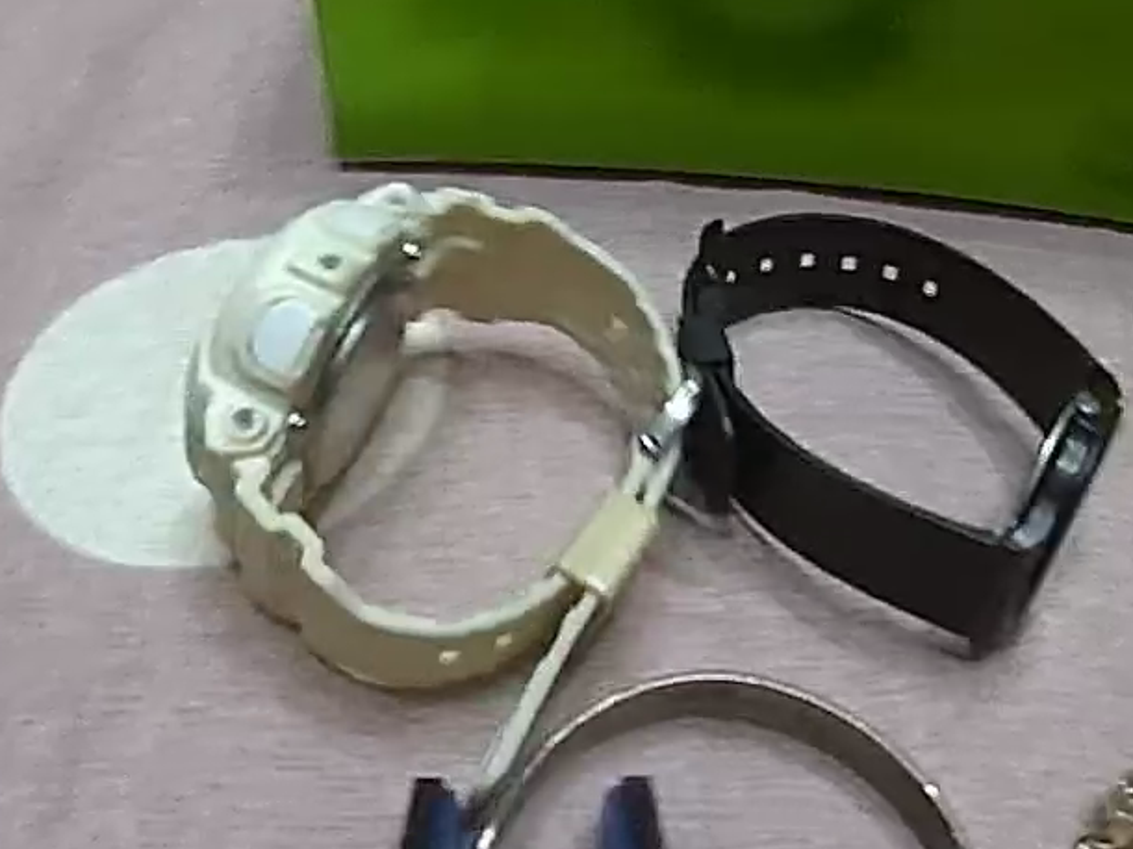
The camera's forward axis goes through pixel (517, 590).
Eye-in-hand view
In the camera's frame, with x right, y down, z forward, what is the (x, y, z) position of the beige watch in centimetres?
(-2.6, -1.7, 12.4)

